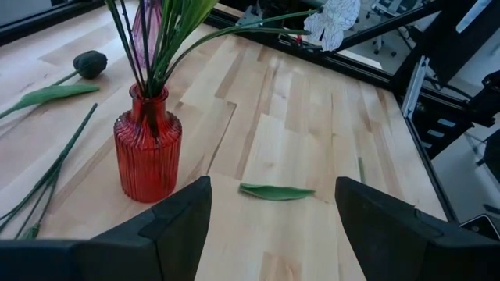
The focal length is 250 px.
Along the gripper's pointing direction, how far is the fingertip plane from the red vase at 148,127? Roughly 11.1 cm
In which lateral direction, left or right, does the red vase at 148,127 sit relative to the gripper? Left
